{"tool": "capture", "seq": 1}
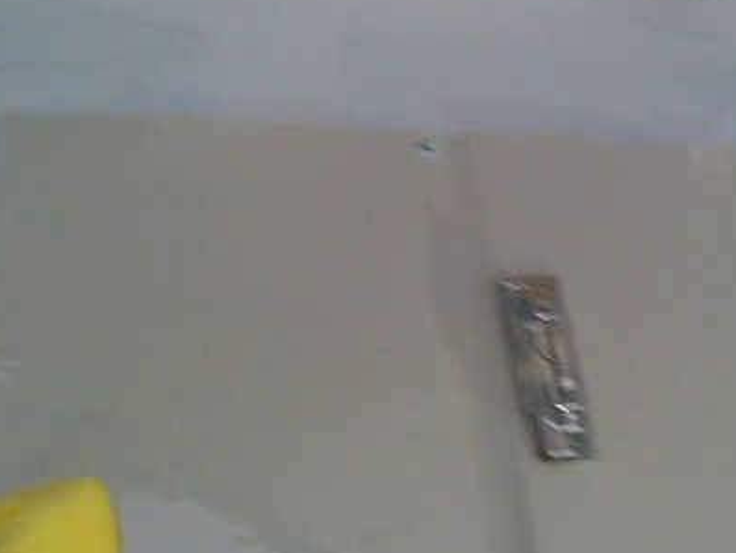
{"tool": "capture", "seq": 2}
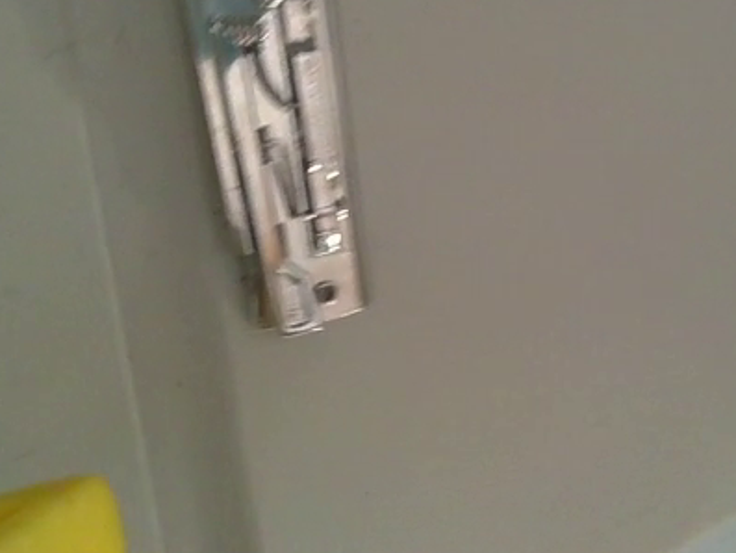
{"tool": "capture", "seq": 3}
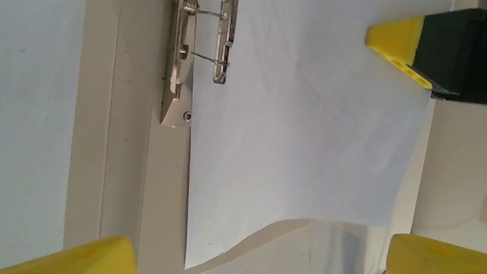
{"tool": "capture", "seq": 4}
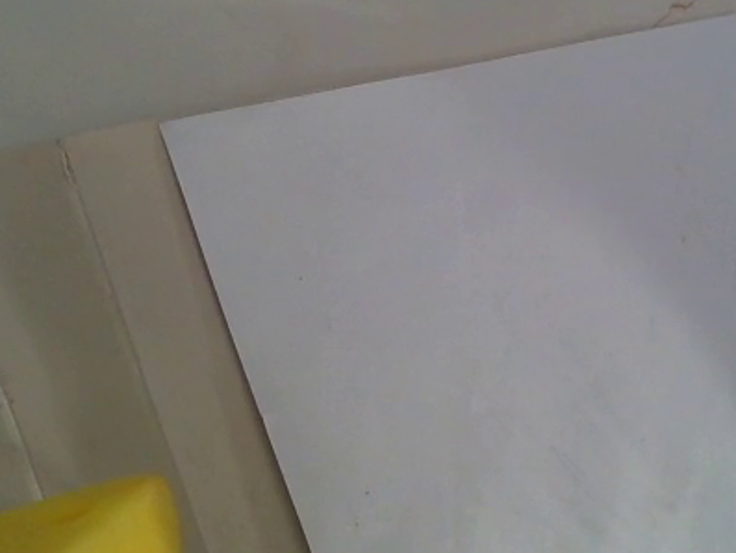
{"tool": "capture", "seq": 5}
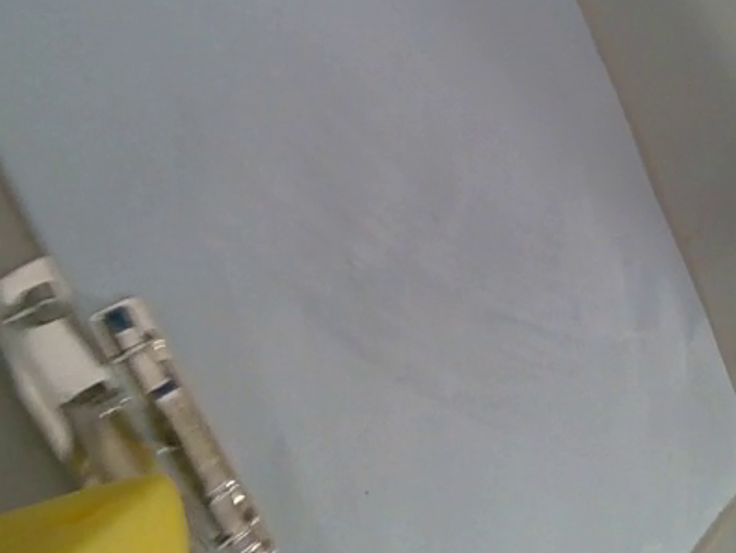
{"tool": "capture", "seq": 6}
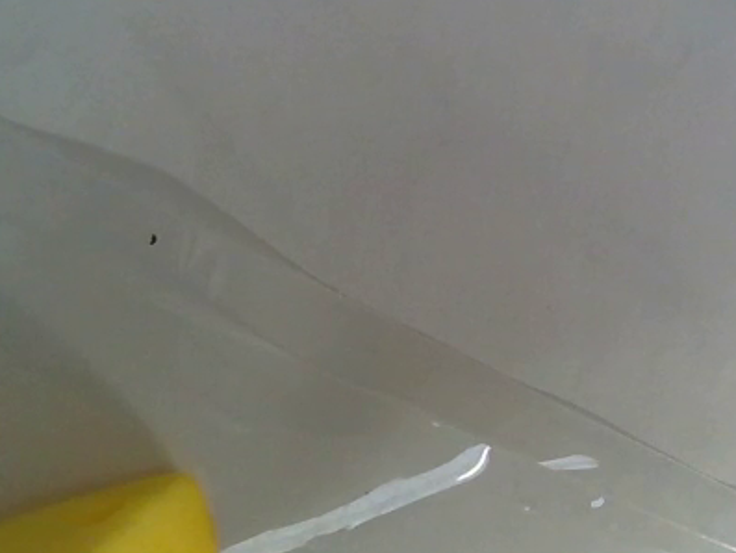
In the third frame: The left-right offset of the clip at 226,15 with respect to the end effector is two centimetres left.
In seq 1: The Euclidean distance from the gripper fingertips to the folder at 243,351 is twenty-six centimetres.
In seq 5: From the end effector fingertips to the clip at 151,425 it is eleven centimetres.
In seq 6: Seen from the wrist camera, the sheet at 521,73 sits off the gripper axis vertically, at five centimetres up.
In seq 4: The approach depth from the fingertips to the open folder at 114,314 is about four centimetres.
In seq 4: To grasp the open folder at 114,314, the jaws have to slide left.
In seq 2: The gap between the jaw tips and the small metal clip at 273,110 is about eleven centimetres.
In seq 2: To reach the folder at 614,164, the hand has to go right.
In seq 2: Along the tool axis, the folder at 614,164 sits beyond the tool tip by fourteen centimetres.
